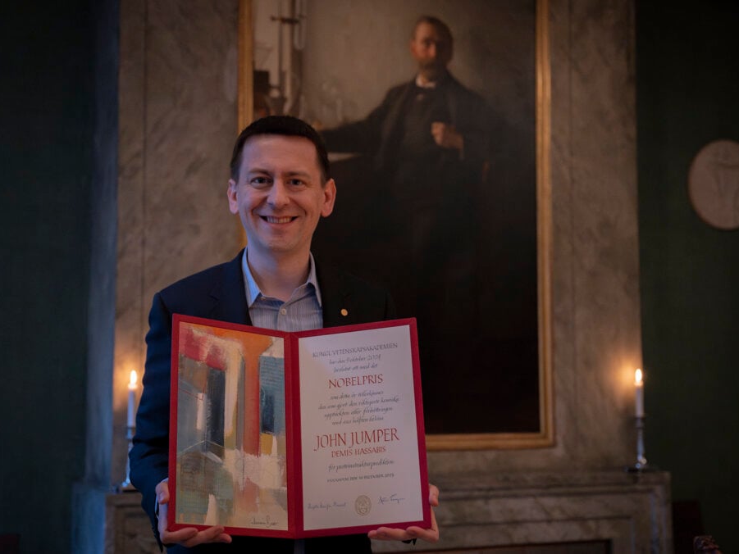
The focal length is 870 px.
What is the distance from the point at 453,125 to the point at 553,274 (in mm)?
1107

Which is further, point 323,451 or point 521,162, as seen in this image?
point 521,162

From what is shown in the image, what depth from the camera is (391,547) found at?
15.7 feet

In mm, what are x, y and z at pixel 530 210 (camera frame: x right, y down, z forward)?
(996, -414, 5409)

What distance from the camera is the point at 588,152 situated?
5590mm

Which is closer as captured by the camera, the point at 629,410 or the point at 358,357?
the point at 358,357

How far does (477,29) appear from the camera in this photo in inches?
212

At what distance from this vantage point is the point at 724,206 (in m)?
6.48

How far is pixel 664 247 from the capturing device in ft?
20.7

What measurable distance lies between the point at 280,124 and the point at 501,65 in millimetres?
3315

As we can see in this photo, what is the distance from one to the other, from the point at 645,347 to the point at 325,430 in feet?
14.9

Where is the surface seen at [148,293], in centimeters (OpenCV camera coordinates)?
(-117, 9, 459)

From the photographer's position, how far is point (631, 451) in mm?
5497

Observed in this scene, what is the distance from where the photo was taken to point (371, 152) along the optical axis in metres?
5.11

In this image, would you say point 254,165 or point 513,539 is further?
point 513,539

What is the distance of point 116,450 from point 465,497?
195cm

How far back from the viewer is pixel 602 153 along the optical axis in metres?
5.63

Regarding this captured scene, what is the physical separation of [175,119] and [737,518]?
4777 millimetres

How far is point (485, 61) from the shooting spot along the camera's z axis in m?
5.39

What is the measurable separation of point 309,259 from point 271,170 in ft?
1.03

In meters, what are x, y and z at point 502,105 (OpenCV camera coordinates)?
(0.82, -1.06, 5.40)
